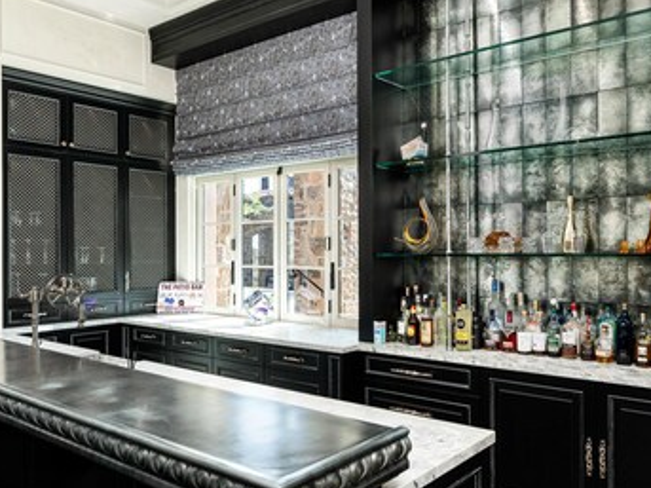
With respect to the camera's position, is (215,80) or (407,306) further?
(215,80)

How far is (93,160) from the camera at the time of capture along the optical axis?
4956mm

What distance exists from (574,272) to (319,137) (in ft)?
6.78

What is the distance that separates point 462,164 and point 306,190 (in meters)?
1.53

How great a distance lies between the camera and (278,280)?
4895 millimetres

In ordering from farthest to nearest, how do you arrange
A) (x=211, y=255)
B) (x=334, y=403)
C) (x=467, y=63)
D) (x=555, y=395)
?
(x=211, y=255) → (x=467, y=63) → (x=555, y=395) → (x=334, y=403)

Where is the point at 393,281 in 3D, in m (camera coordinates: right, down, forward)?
(0.46, 0.25, 3.72)

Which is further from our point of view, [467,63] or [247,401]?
[467,63]

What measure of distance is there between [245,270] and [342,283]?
115 cm

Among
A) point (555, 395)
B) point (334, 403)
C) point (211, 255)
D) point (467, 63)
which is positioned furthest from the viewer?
point (211, 255)

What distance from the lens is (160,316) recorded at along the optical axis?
5.20 metres

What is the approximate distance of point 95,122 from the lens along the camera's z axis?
4973 mm

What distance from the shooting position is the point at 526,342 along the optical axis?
3.08 metres

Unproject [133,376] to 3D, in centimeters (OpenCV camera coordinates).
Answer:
(-55, 39, 170)

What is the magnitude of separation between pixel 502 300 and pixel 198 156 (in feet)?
10.3

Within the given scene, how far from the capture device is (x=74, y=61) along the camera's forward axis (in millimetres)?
4787

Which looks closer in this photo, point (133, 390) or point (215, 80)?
point (133, 390)

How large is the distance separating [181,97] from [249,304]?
2128 mm

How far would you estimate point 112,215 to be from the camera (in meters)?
5.09

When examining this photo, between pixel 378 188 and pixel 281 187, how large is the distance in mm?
1421

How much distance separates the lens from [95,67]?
4927mm

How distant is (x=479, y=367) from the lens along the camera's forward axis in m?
2.98

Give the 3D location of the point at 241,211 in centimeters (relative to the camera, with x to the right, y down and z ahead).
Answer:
(-74, -29, 523)
